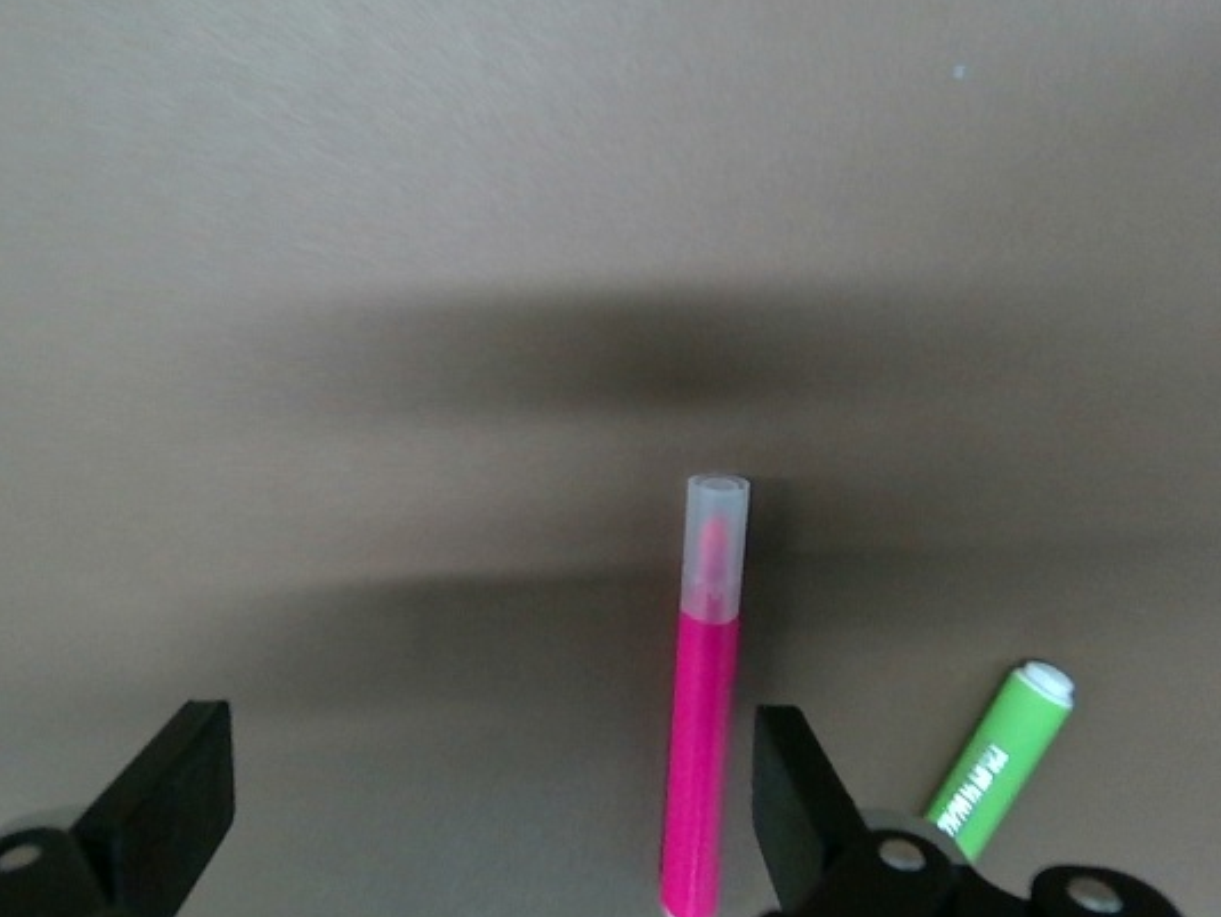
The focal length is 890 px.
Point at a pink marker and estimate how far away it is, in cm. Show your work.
Position in the image: (700, 710)
Edges: (673, 699), (730, 703)
Span in the image = √((730 − 673)² + (703 − 699)²) = 57 px
Actual span ≈ 1.5 cm
Depth = focal length × actual span ÷ span in the image = 890 × 1.5 ÷ 57 = 23.4 cm
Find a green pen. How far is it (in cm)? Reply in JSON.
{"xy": [1000, 764], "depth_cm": 23.1}
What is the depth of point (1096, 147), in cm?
20.8
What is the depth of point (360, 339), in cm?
21.5
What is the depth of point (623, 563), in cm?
22.9
